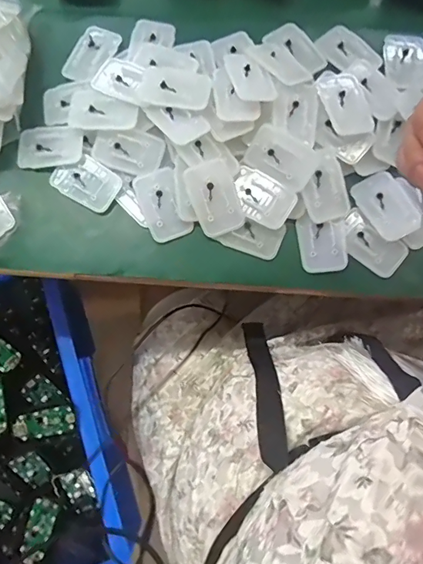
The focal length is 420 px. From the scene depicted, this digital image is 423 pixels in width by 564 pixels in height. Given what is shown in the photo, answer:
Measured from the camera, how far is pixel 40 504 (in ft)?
1.603

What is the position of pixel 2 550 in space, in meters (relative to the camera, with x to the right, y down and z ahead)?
(-0.242, 0.310, 0.484)

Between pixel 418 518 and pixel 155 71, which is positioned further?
pixel 155 71

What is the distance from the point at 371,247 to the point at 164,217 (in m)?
0.203

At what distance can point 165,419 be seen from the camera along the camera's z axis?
492mm

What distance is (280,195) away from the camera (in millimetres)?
404

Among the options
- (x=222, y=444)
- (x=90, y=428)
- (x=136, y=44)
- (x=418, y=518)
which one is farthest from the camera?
(x=90, y=428)

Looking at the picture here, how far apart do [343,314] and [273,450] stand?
0.235m

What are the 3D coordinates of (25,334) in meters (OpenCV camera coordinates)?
(-0.235, 0.066, 0.529)

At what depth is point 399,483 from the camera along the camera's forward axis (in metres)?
0.210

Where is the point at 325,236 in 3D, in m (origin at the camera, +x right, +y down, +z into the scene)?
(0.111, -0.044, 0.408)

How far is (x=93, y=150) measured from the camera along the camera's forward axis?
1.387ft

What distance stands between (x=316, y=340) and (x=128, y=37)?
0.395m

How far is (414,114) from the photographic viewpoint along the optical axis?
0.272 meters

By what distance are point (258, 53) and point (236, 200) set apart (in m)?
0.158

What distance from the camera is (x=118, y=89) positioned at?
41.7 centimetres

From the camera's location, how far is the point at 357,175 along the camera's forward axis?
420mm

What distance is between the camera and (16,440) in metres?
0.468

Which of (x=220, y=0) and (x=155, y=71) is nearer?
(x=155, y=71)

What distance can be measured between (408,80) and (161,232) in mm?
301

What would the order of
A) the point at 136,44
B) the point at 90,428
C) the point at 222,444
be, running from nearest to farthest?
the point at 222,444
the point at 136,44
the point at 90,428

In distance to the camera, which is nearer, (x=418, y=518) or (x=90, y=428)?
(x=418, y=518)

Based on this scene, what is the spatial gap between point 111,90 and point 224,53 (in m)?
0.125
